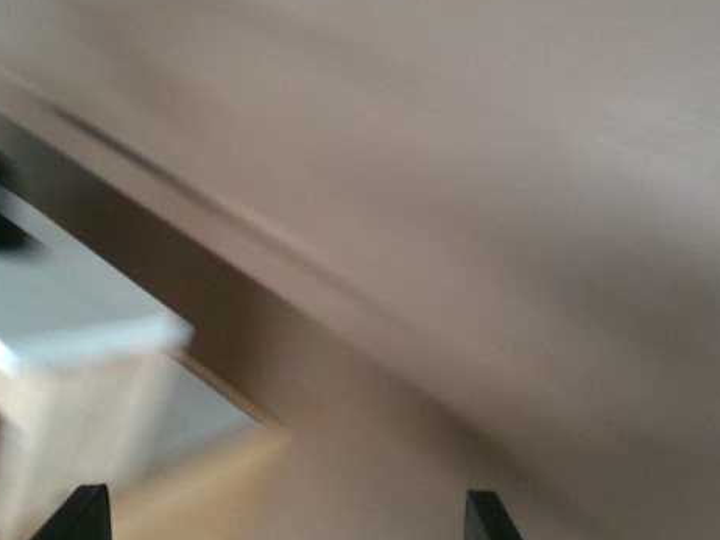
how far away is the surface at 338,138 from the camera in this shot
(in m)
0.33 m

The surface at 441,448 or the surface at 137,92, farther from camera?
the surface at 137,92

Quick one: depth of the surface at 321,133? (in m)
0.34 m

How far does the camera sit from the surface at 232,11? (in m)
0.36 m

How far is the surface at 441,448 located from the surface at 338,138? (in m)
0.18 m

Is the surface at 234,520 more than 0.16 m from where the picture was taken? (yes/no)
yes

distance the surface at 234,520 and the surface at 203,531
(in m)
0.03 m

